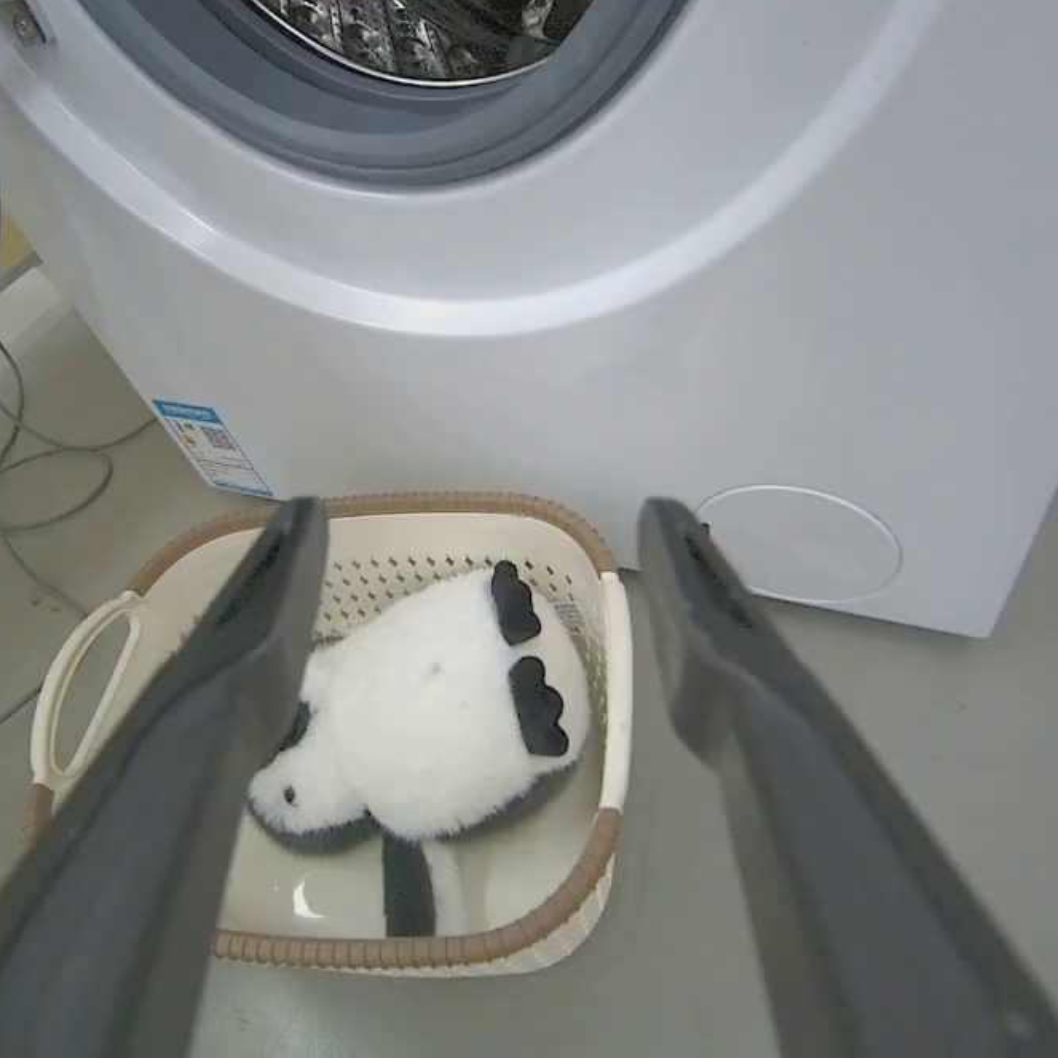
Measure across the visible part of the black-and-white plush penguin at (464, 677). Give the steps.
Actual size ≈ 17.8 cm
Edges: (355, 842), (527, 584)
Size in pixels = √((527 - 355)² + (842 - 584)²) = 310 px
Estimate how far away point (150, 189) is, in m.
0.464
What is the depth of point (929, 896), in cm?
6.1
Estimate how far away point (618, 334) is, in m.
0.384
